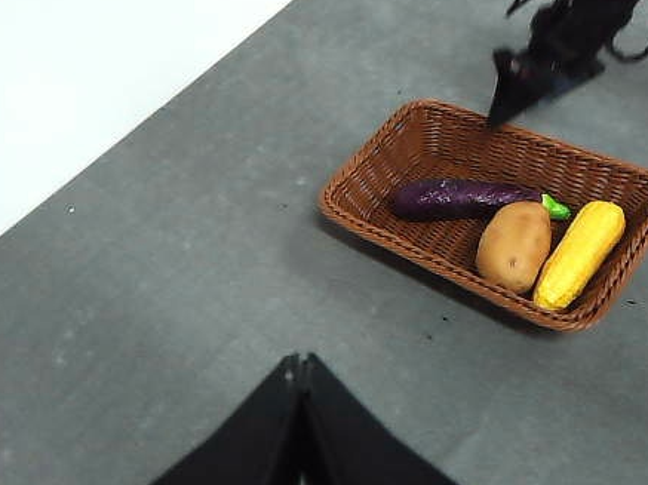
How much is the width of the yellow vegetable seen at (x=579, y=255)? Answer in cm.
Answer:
3.8cm
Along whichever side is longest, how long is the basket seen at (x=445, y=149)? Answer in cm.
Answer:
28.7cm
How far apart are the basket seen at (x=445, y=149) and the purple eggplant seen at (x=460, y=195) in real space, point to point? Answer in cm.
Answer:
10.4cm
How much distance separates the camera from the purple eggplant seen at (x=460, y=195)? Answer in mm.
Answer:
661mm
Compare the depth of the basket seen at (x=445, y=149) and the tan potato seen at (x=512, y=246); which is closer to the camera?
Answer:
The tan potato
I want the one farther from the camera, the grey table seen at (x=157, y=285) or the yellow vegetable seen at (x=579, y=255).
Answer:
The grey table
